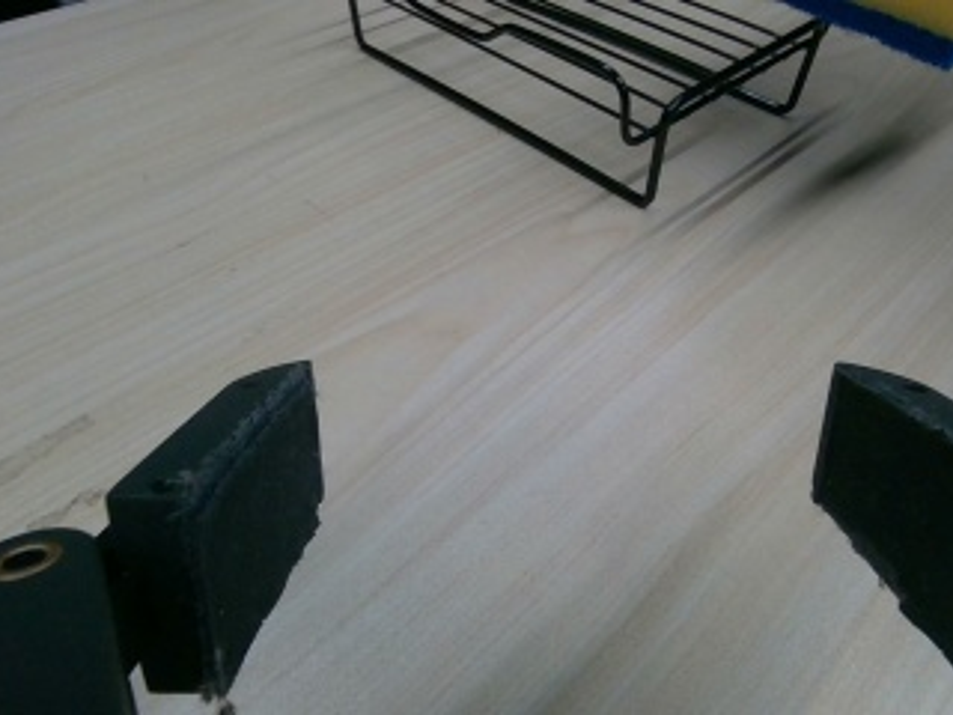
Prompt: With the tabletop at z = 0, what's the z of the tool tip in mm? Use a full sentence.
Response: The fingertips are 67 mm off the tabletop.

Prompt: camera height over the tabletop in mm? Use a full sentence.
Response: The camera is 159 mm above the tabletop.

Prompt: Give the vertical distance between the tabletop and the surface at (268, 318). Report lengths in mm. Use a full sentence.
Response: Measured up from the tabletop, the surface at (268, 318) is at 0 mm.

